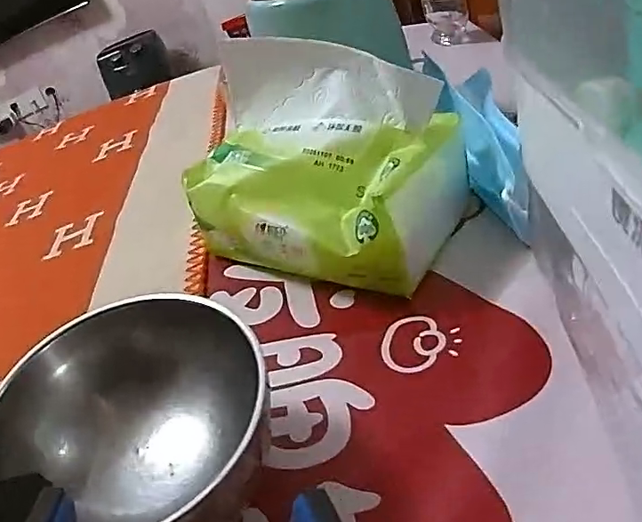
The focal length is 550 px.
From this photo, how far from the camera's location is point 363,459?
19.5 centimetres

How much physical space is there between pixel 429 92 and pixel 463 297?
9.6 cm

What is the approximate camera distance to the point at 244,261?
1.028ft

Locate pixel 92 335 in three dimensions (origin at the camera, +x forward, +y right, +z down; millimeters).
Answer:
(200, -90, 29)

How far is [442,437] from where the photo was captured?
0.20 meters

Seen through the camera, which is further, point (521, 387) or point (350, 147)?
point (350, 147)

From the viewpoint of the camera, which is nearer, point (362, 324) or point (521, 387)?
point (521, 387)

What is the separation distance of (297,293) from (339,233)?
1.85 inches

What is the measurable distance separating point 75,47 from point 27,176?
1487 mm

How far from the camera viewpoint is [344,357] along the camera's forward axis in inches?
9.41

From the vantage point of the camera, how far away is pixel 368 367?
0.758 feet

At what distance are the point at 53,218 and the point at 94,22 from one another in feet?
5.29

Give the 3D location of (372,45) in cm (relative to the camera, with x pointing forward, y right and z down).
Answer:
(33.0, 3.8, -13.7)

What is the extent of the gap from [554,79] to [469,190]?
0.16 metres

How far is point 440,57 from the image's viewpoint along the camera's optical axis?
1.736ft

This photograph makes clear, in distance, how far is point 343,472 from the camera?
0.19 meters

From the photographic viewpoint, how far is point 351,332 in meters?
0.25

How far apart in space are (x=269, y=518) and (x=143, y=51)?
1685mm

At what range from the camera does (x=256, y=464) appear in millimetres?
156

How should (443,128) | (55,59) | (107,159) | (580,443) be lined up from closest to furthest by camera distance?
(580,443)
(443,128)
(107,159)
(55,59)

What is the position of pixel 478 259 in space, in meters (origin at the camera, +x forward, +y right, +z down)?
(0.273, 0.082, -0.003)

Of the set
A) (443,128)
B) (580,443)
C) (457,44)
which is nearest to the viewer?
(580,443)

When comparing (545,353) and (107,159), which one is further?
(107,159)
